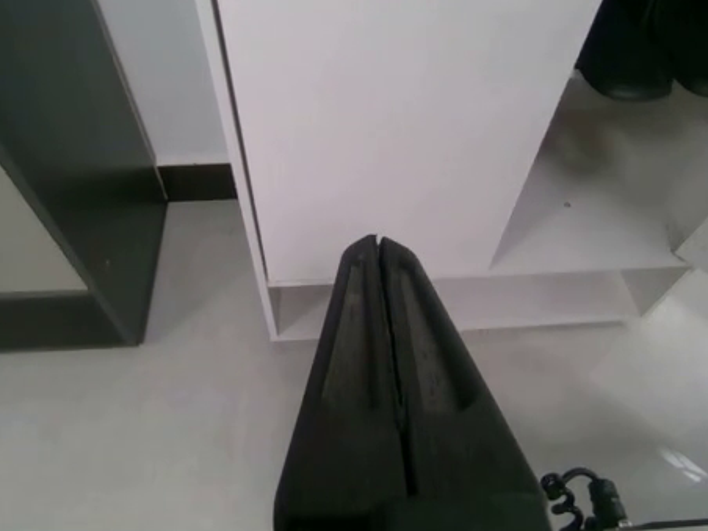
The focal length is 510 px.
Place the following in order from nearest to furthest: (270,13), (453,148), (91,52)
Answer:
(270,13) → (453,148) → (91,52)

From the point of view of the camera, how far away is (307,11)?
26.5 cm

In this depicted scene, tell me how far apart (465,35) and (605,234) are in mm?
296

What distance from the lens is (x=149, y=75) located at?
1.739ft

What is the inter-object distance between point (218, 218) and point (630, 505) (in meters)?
0.548

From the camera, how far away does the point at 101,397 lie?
0.511 metres

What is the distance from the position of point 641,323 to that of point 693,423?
0.114 meters

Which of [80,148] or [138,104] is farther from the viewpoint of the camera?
[138,104]

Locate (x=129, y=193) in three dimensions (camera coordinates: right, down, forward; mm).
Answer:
(-238, -76, 532)

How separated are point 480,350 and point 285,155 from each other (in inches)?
12.86

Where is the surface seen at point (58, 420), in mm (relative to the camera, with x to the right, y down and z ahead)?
(-297, 156, 496)

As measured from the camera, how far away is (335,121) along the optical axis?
0.322 metres

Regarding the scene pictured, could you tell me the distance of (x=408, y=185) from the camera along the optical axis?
37.5 cm

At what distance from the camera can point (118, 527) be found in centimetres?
44.7

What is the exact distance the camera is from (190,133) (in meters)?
0.593

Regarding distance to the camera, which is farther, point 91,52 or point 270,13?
point 91,52

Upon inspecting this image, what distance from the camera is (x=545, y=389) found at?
53.3cm

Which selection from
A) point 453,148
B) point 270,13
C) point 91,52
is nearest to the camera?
point 270,13

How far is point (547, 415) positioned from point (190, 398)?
36.3 centimetres

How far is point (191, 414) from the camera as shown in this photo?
0.506 meters

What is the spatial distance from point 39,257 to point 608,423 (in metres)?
0.548

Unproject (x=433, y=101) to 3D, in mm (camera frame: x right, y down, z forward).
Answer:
(48, -101, 317)

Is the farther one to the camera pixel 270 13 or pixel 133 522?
pixel 133 522
